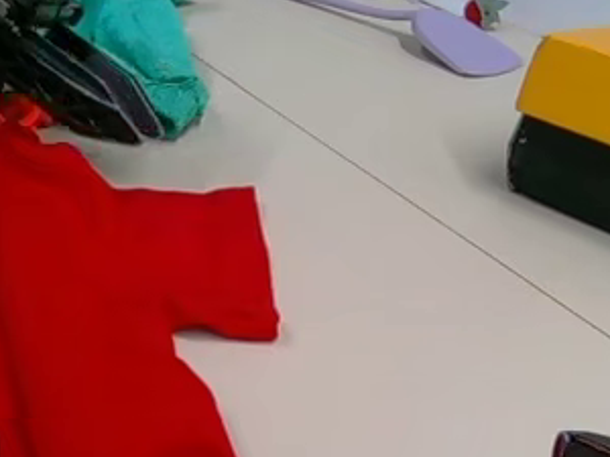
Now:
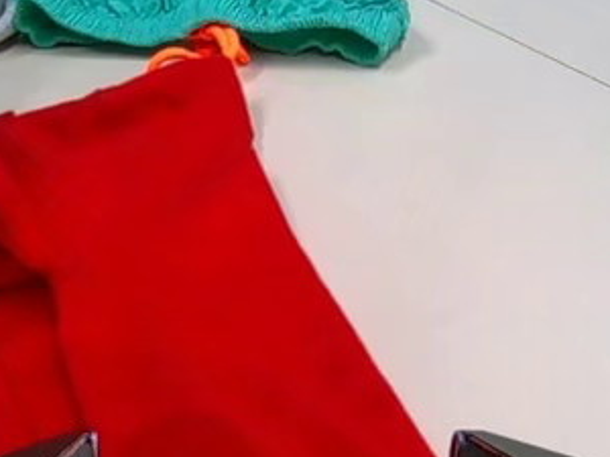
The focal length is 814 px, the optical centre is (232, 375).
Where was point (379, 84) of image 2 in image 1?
[173, 157]
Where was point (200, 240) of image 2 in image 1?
out of view
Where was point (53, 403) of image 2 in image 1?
out of view
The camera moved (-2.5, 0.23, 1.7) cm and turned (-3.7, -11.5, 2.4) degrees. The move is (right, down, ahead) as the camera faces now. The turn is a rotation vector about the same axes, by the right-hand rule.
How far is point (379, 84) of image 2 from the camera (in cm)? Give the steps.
In image 1: (173, 157)
Lens distortion: small
With the camera's turn undone = (173, 157) rotated by (3.7, 11.5, -2.4) degrees = (327, 98)
Disparity in x = 327 − 379 = -52 px
Pixels from centre = 327 − 232 = 95 px
Depth = (focal length × move right − pixels from centre × move ahead) ÷ disparity = (814 × (-2.5) − 95 × 1.7) ÷ (-52) = (-2035 − 161.5) ÷ (-52) = -2196.5 ÷ (-52) = 42.2 cm
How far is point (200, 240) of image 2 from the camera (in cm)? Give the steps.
In image 1: out of view, so can't triangulate
Depth by eye ≈ 29.8 cm
